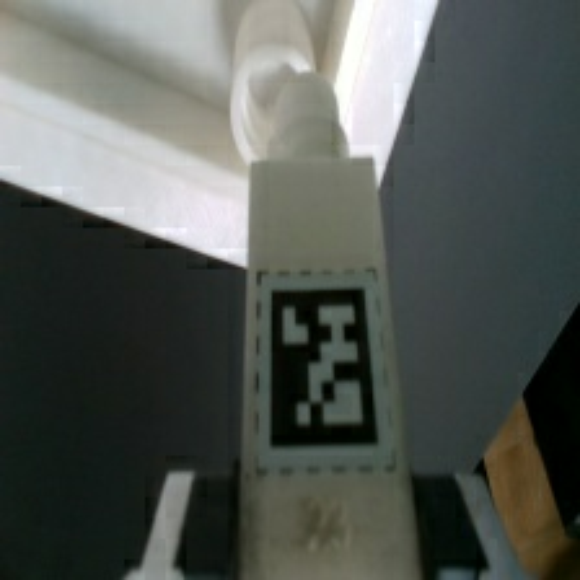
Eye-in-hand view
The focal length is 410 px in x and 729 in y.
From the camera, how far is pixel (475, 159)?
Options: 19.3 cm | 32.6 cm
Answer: 19.3 cm
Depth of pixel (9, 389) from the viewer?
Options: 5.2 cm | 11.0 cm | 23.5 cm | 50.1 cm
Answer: 23.5 cm
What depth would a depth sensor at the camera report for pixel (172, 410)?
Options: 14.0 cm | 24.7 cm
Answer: 24.7 cm
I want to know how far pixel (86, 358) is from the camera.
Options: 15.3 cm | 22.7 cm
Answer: 22.7 cm
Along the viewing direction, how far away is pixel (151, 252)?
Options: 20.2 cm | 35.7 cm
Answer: 20.2 cm
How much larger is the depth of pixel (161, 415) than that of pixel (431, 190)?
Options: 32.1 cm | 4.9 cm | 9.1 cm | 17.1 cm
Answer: 4.9 cm
